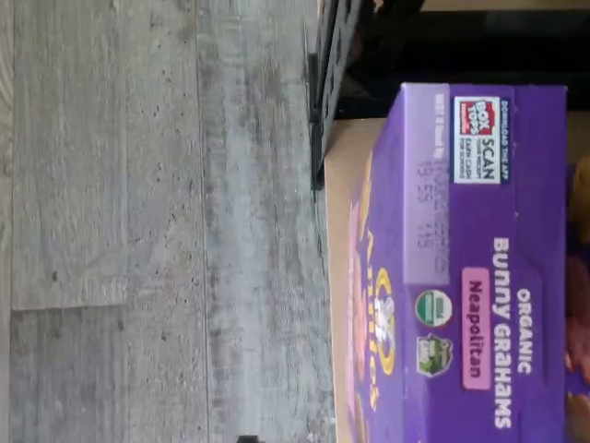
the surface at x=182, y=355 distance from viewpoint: 0.411 metres
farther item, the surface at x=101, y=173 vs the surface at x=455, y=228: the surface at x=101, y=173
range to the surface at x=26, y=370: 0.405 metres
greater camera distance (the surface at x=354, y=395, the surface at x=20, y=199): the surface at x=20, y=199
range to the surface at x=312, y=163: 0.424 metres
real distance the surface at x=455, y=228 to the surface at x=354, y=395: 0.137 metres
